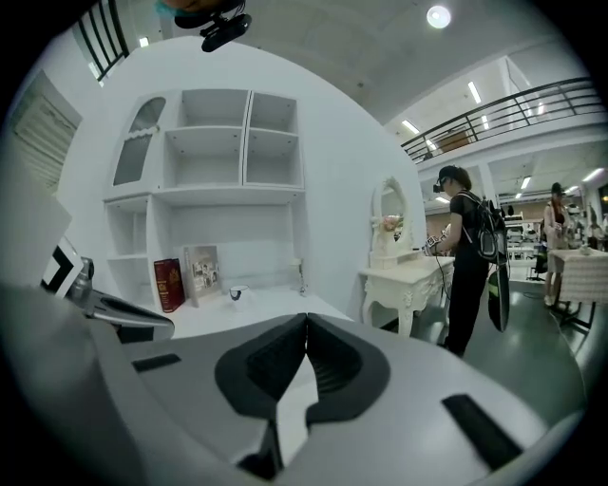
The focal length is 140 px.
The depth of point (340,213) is 41.3 inches.
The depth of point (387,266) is 41.6 inches.
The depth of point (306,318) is 4.0 inches.
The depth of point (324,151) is 39.3 inches.
